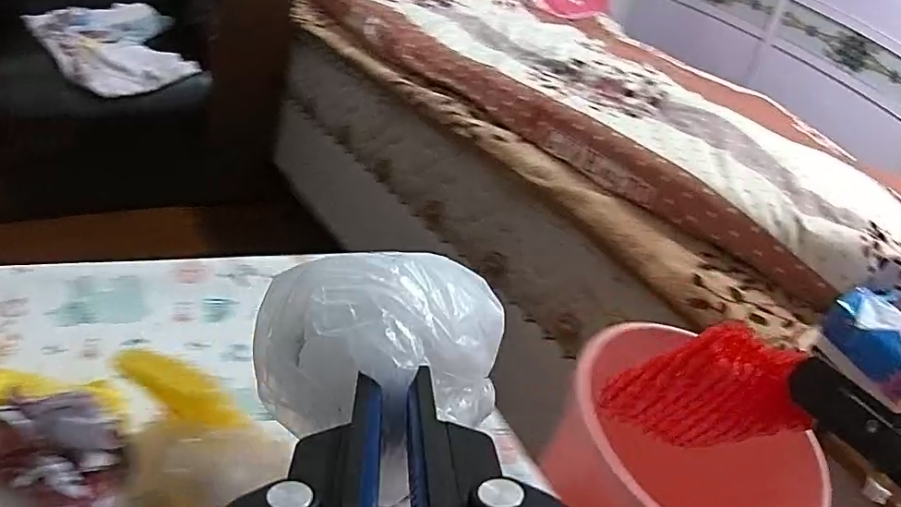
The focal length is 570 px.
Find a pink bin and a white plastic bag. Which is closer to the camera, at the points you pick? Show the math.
Pink bin: pixel (760, 494), depth ≈ 36.0 cm
White plastic bag: pixel (334, 319), depth ≈ 12.1 cm
Comparison: 12.1 < 36.0
Closer: white plastic bag
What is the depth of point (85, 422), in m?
0.203
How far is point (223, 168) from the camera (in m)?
1.308
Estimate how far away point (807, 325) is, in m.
0.533
